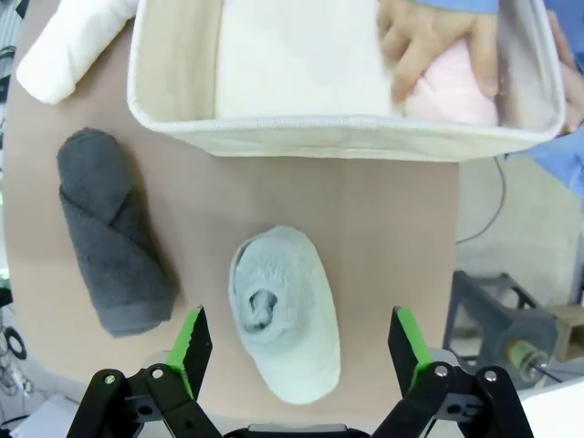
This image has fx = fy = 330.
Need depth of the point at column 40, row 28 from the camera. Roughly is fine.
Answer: I'd estimate 0.32m.
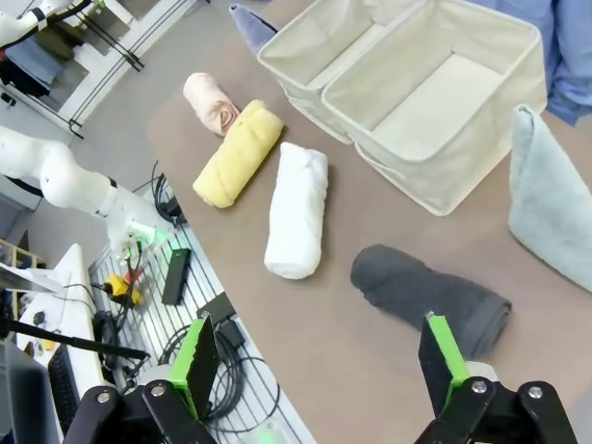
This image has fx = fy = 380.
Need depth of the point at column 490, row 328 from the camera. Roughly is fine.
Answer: I'd estimate 0.36m.
